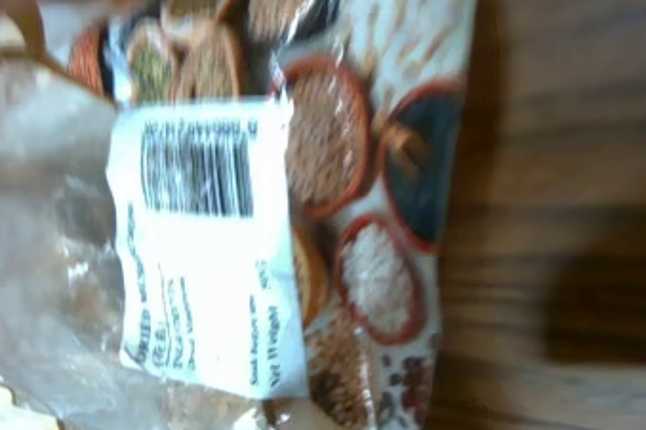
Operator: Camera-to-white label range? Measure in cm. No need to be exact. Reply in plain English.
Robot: The white label has a depth from the camera of 11 centimeters.
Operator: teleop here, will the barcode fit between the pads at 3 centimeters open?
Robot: yes
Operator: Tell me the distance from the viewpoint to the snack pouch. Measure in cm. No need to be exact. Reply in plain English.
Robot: In this image, the depth of the snack pouch is roughly 11 centimeters.
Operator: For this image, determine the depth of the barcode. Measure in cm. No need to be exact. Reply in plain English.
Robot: In camera coordinates, the barcode has a depth of 10 centimeters.
